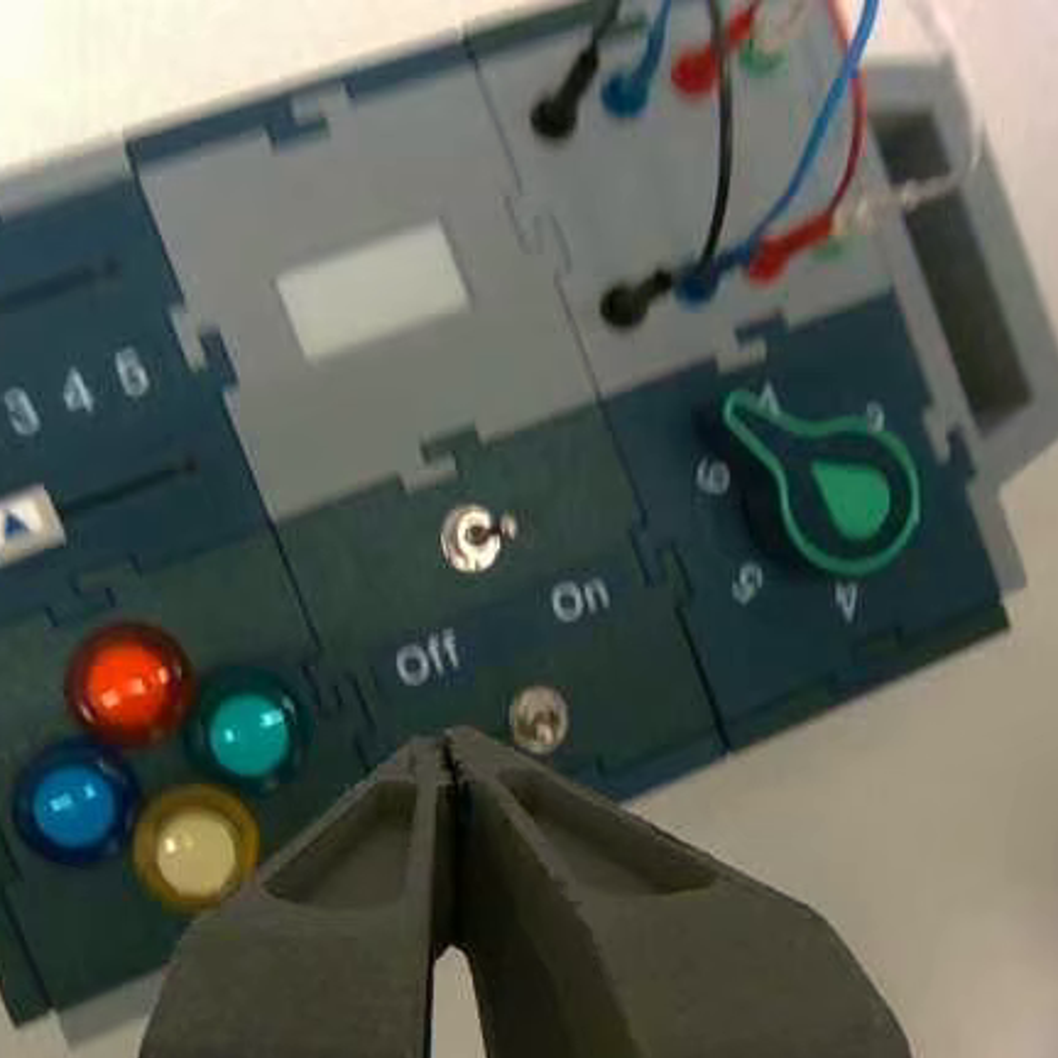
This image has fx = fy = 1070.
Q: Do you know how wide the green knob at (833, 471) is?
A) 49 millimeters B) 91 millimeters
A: A
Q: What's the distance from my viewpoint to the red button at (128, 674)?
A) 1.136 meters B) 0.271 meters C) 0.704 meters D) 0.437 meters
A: B
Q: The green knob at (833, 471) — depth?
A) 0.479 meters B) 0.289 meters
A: B
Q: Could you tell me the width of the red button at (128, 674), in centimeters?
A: 3.1 centimeters
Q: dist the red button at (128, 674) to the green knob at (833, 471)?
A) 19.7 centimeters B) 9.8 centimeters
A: A
